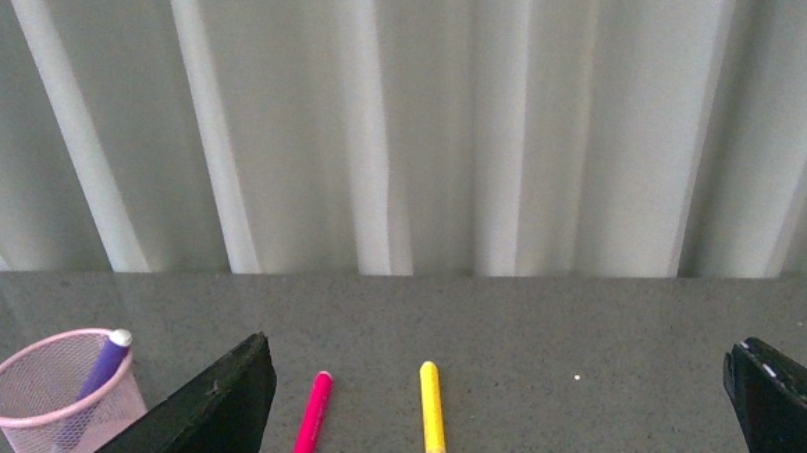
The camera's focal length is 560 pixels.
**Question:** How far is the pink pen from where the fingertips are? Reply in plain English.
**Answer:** The pink pen is located 14.7 inches from the end effector's fingertips.

